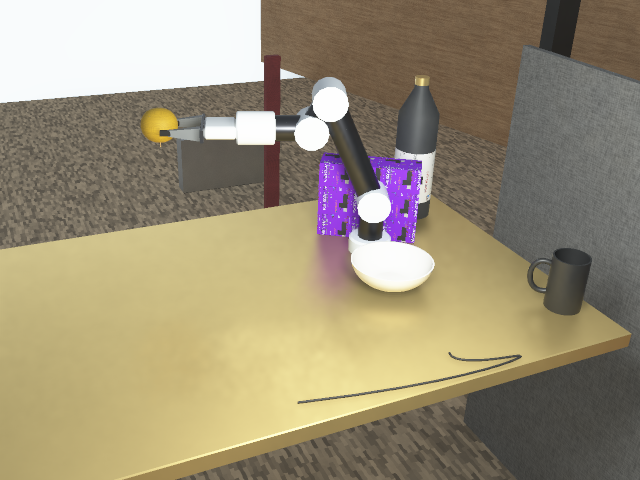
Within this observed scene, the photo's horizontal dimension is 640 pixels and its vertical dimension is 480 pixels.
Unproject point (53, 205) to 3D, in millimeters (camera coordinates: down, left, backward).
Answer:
(-172, 1326, -3661)

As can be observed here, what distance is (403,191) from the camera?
149.1 cm

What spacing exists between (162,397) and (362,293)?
43.6 centimetres

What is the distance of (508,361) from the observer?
1.17 m

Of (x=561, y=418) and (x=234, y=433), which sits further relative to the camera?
(x=561, y=418)

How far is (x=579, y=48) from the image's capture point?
410.9cm

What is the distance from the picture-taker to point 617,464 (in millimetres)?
1737

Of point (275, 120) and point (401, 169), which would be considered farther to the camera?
point (401, 169)

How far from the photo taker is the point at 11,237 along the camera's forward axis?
10.961 ft

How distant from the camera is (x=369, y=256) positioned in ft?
4.68

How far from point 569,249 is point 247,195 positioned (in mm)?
2678

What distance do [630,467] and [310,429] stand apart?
1022 millimetres

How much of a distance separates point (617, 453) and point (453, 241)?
67.5 cm

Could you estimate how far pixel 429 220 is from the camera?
1.64 metres

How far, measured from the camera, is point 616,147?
158.3 centimetres

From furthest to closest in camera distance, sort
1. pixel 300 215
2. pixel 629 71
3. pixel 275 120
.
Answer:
pixel 629 71
pixel 300 215
pixel 275 120

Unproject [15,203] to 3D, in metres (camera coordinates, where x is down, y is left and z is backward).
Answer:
(-0.182, 1.517, -3.666)
